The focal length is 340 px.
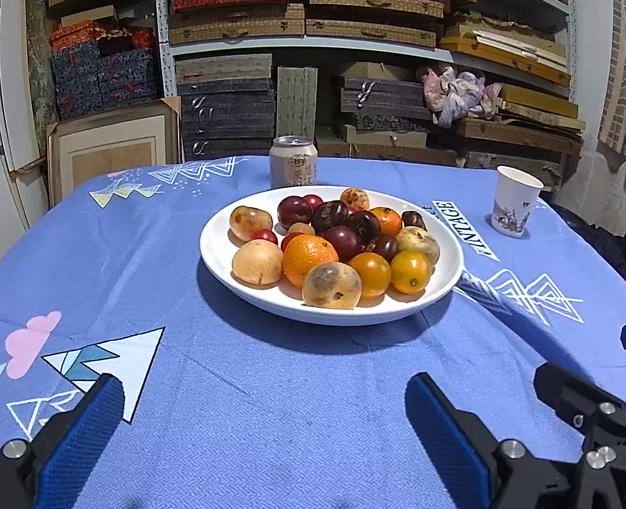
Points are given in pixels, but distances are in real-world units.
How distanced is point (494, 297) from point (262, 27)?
1.26 metres

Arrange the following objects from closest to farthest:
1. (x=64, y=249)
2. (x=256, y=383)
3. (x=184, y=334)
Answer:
(x=256, y=383)
(x=184, y=334)
(x=64, y=249)

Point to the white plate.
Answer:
(447, 272)

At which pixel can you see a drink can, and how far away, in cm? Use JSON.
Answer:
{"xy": [294, 163], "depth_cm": 43.1}

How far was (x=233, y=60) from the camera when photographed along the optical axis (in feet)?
3.90

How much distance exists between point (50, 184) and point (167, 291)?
1.39m

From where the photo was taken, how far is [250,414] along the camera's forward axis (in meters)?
0.19

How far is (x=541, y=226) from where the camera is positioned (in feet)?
1.53

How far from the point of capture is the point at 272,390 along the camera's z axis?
211mm

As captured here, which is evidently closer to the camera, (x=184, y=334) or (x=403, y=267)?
(x=184, y=334)

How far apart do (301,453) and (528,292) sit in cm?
29.0

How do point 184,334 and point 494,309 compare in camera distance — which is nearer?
point 184,334

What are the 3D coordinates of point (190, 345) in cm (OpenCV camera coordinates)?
(-9.2, 6.8, 24.0)

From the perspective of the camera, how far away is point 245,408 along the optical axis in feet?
0.65

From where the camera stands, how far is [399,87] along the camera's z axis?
126.9 cm

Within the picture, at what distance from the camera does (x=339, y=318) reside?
23.7 cm

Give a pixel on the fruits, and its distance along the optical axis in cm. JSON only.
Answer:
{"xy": [337, 240], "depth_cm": 30.6}

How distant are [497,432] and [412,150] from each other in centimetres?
135.5

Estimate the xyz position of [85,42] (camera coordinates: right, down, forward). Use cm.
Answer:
(-96.2, -99.7, 106.8)

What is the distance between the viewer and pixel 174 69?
117.1 centimetres

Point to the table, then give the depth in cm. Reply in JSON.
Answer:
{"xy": [269, 472], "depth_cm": 16.1}
